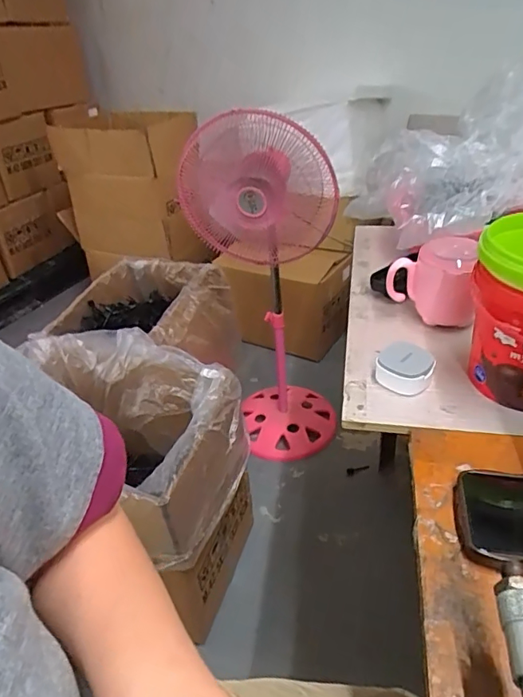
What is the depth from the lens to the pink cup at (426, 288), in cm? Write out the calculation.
Opposite edges: (385, 282), (471, 282)
True span across the view ≈ 10.2 cm
Span in pixels = 471 - 385 = 86 px
Focal length ≈ 500 px
Depth = focal length * true span / span in pixels = 500 * 10.2 / 86 = 59.3 cm
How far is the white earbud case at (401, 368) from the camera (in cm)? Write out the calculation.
Opposite edges: (374, 368), (434, 368)
True span across the view ≈ 6.3 cm
Span in pixels = 434 - 374 = 60 px
Depth = focal length * true span / span in pixels = 500 * 6.3 / 60 = 52.5 cm
